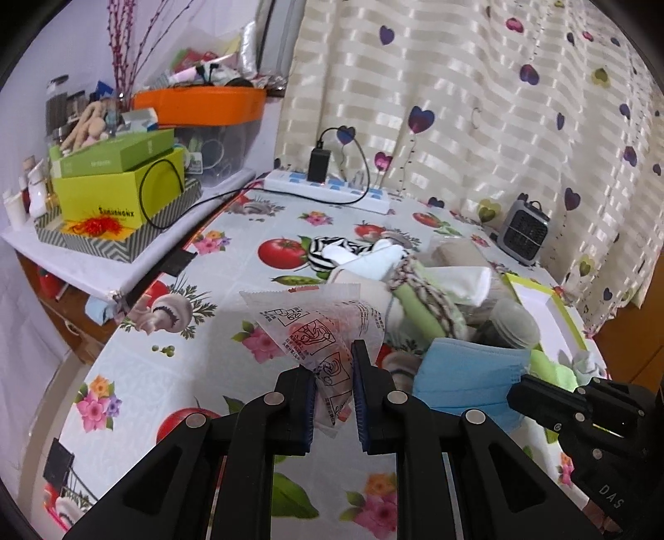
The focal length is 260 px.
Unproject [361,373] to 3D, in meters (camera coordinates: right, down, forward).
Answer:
(0.011, 0.034, 0.092)

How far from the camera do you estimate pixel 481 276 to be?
235 mm

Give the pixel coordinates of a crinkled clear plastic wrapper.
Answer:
(316, 332)

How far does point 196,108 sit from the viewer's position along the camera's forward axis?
0.342 m

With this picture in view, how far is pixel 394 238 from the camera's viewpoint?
0.423 metres

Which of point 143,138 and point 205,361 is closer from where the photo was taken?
point 205,361

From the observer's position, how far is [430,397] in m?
0.141

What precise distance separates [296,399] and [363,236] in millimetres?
354

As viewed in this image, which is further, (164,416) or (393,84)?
(393,84)

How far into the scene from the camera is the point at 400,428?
0.218 feet

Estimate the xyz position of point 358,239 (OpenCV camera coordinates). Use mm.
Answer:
(42, -66, 395)

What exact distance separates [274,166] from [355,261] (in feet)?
1.489

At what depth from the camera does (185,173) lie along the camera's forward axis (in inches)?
17.57

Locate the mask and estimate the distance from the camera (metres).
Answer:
(469, 374), 0.137 metres

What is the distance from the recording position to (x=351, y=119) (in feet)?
1.597

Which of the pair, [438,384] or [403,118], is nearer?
[438,384]

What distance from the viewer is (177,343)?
20.0 cm

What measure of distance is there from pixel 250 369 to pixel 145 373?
9.9 cm

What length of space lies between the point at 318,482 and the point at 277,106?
2.206 ft
